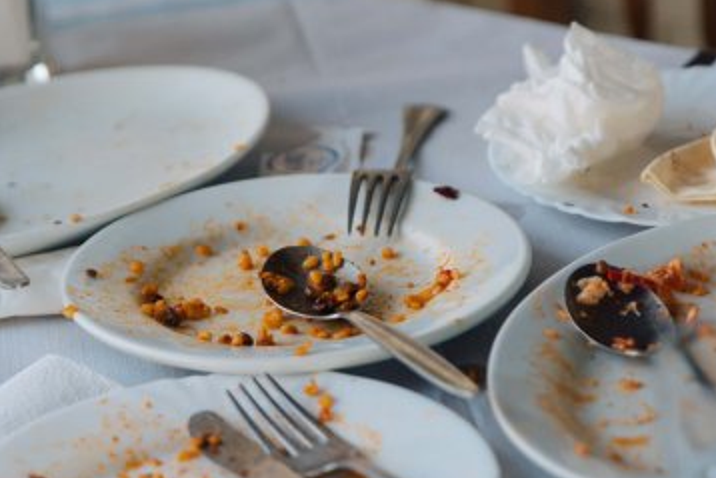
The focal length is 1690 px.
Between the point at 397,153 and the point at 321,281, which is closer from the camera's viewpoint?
the point at 321,281

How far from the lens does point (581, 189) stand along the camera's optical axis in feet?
3.24

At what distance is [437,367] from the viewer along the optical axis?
2.60 ft

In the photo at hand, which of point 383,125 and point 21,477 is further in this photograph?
point 383,125

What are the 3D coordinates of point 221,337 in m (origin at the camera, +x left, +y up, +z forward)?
(0.07, -0.05, 0.86)

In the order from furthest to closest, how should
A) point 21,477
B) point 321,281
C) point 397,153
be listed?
point 397,153, point 321,281, point 21,477

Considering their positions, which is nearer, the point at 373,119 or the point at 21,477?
the point at 21,477

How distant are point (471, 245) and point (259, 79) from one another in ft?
1.22

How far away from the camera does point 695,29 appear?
2.18 metres

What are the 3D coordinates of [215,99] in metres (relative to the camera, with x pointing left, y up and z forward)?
(0.10, 0.10, 1.19)

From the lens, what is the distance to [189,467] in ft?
2.43

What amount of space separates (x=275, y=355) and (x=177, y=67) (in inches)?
18.8

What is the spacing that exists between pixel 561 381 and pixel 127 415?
200 millimetres

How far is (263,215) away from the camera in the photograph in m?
1.00

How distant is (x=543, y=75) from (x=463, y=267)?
17 cm

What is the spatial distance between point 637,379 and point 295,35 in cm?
61

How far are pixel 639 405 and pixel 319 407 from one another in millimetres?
143

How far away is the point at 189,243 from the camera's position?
3.19ft

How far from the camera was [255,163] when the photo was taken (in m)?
1.11

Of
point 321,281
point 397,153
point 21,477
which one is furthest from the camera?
point 397,153

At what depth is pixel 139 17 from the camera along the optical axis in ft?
4.62

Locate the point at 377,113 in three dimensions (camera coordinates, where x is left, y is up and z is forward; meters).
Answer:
(-0.01, 0.09, 1.17)

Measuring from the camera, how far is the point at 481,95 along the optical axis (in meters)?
1.18
